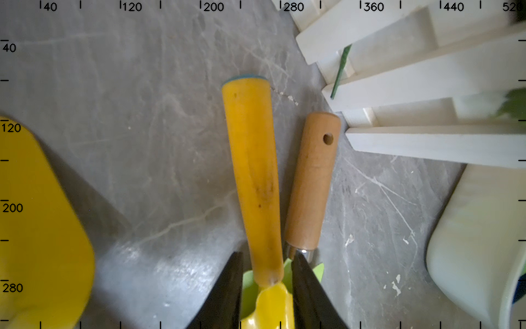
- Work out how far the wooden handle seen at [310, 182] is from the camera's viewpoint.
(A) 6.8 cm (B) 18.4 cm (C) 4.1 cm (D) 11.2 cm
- D
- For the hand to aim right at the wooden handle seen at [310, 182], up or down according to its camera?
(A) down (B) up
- B
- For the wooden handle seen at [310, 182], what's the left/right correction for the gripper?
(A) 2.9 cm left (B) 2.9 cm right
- B
